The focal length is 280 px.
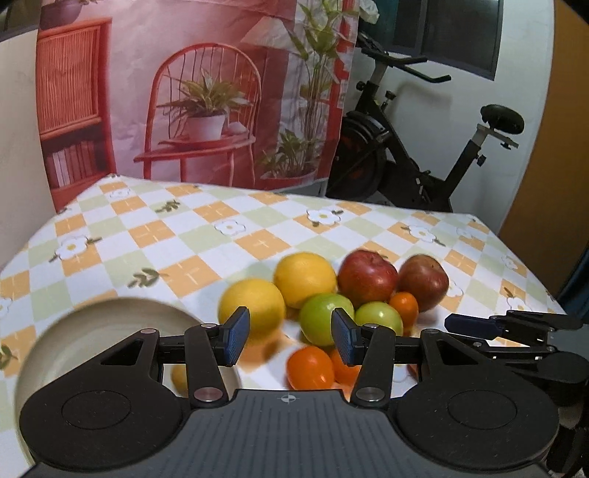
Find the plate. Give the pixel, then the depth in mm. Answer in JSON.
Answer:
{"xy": [92, 331], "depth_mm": 197}

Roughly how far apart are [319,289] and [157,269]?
187 mm

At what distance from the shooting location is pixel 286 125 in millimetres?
1047

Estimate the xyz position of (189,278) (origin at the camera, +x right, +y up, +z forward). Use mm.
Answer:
(-110, -34, 292)

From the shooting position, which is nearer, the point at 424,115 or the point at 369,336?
the point at 369,336

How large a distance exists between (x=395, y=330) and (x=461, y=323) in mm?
68

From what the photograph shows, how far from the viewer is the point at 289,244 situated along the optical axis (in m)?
0.373

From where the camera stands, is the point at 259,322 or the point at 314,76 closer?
the point at 259,322

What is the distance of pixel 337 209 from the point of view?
19.12 inches

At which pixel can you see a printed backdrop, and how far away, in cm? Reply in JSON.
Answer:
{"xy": [206, 92], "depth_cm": 74.1}

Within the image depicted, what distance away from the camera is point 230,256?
334 mm

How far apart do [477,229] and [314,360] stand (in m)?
0.528

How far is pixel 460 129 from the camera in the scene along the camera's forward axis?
3.698 ft

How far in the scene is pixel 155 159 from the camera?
0.755 meters

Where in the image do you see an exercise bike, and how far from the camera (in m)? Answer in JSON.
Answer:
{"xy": [397, 151], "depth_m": 1.194}

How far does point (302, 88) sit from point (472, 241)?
0.889 metres

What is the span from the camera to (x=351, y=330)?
0.359 feet

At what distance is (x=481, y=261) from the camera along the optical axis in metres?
0.400

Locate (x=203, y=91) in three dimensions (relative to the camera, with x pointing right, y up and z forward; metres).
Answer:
(-0.267, 0.492, 0.734)

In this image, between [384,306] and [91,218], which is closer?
[384,306]

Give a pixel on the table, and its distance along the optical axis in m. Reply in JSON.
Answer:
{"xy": [165, 235], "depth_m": 0.354}
